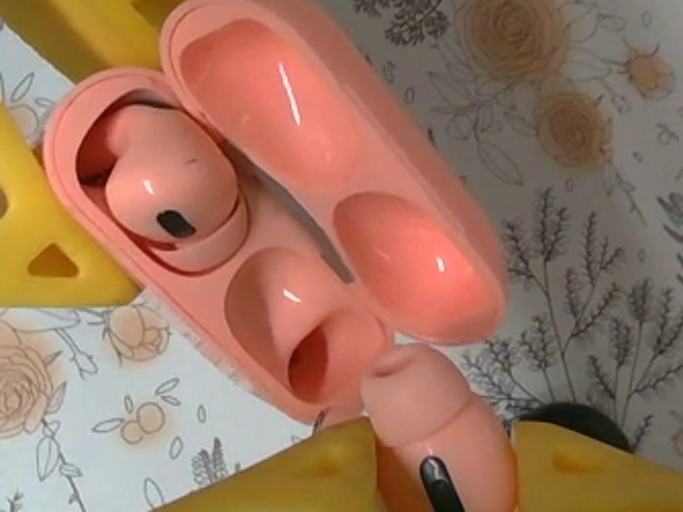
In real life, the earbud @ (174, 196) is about 24 mm long.
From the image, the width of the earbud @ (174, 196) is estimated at 15 mm.
